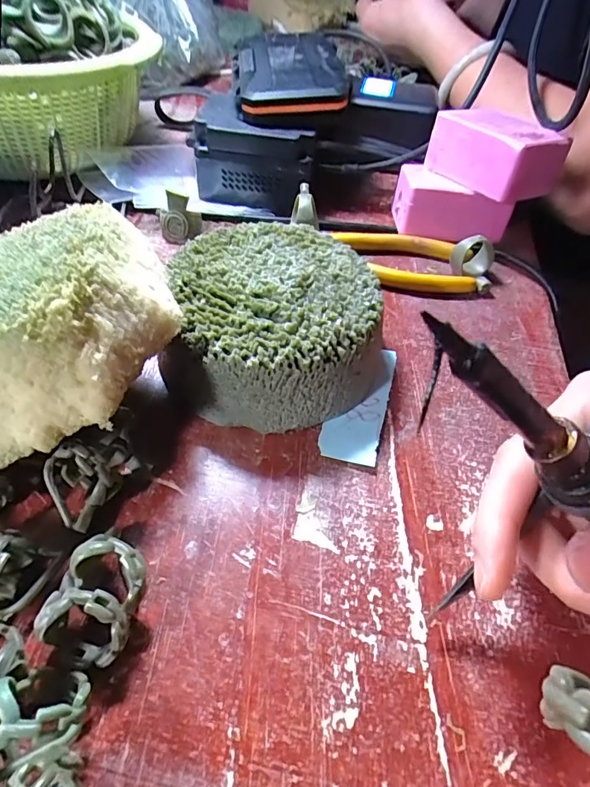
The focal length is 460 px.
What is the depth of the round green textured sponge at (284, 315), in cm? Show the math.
Edges: (157, 359), (382, 359)
True size ≈ 10.7 cm
Size in pixels = 382 − 157 = 225 px
Depth = focal length × true size / size in pixels = 460 × 10.7 / 225 = 21.9 cm
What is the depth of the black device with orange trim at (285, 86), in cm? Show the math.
Edges: (233, 81), (351, 82)
True size ≈ 8.2 cm
Size in pixels = √((351 − 233)² + (82 − 81)²) = 118 px
Depth = focal length × true size / size in pixels = 460 × 8.2 / 118 = 32.0 cm
